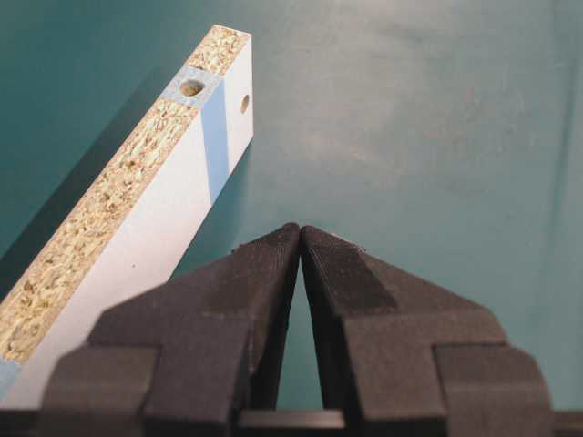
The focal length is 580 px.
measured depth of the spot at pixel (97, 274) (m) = 0.150
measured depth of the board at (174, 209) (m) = 0.185
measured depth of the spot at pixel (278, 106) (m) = 0.242
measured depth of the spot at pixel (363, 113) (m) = 0.239
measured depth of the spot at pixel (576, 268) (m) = 0.184
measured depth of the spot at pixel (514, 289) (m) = 0.184
